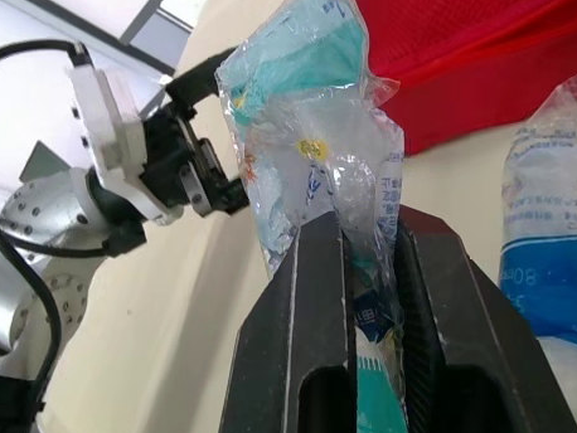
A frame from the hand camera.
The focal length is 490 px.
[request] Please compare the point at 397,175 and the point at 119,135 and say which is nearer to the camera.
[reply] the point at 397,175
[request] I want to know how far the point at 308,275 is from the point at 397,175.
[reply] 2.3 cm
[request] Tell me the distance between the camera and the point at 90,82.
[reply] 24.2 cm
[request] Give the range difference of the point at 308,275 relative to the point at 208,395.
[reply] -25.5 cm
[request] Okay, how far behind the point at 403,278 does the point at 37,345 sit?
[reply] 22.4 cm
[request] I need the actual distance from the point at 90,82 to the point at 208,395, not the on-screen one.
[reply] 20.5 cm
